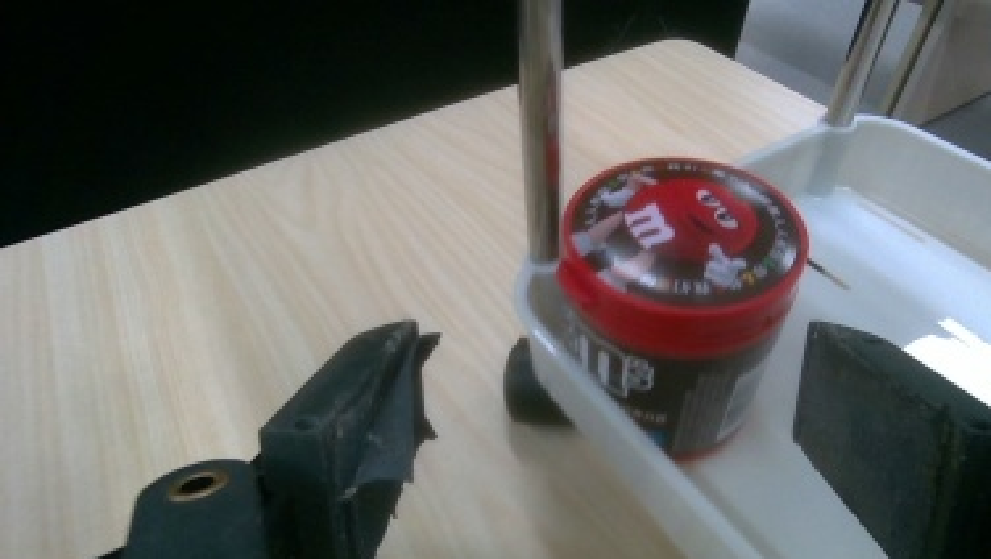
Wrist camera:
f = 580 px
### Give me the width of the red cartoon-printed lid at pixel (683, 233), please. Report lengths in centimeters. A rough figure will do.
6 centimeters

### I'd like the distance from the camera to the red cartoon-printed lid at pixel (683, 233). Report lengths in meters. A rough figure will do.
0.14 meters

